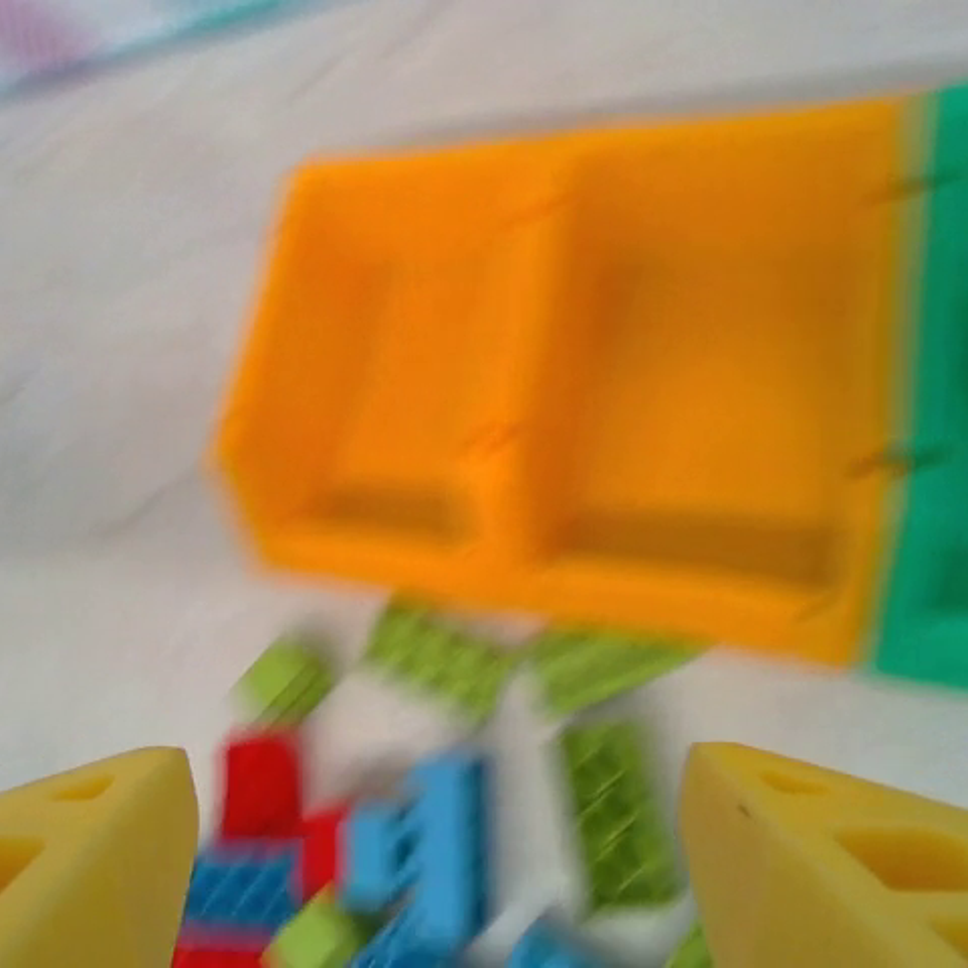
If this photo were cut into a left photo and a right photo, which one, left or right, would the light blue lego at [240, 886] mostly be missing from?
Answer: right
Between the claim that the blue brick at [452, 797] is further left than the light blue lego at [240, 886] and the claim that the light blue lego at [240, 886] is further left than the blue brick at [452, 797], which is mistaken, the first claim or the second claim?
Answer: the first claim
